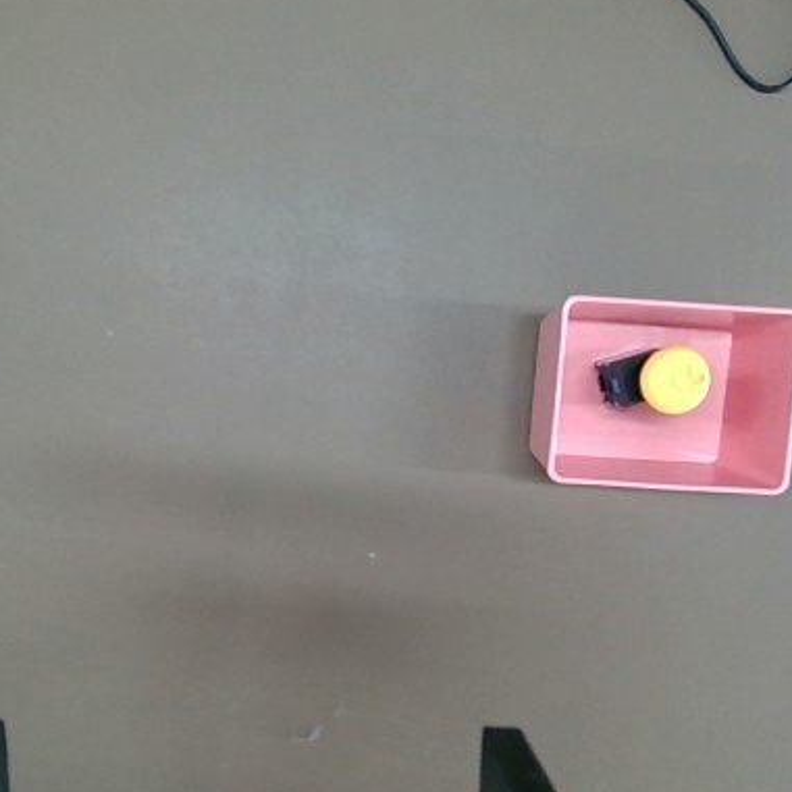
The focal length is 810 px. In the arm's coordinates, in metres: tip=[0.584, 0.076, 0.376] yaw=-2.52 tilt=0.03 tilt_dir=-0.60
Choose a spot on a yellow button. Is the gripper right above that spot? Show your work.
Yellow button: at (676, 373)
Where the gripper would land: (289, 492)
Error right in the picture ≈ 0.222 m
Error up in the picture ≈ 0.077 m
Picture right, in the arm's axes = (cos(yaw), sin(yaw)) = (cos(-2.52), sin(-2.52)) = (-0.813, -0.582)
Picture up, in the arm's axes = (-sin(yaw), cos(yaw)) = (0.582, -0.813)
Move = error right · picture right + error up · picture up = 0.222 · (-0.813, -0.582) + 0.077 · (0.582, -0.813) = (-0.136, -0.192) m
Target = tip + move = (0.584, 0.076) + (-0.136, -0.192) = (0.448, -0.116) m
Distance to move = √((-0.136)² + (-0.192)²) = 0.235 m
Lined up (within 0.02 m)? 0.235 ≥ 0.02, so no
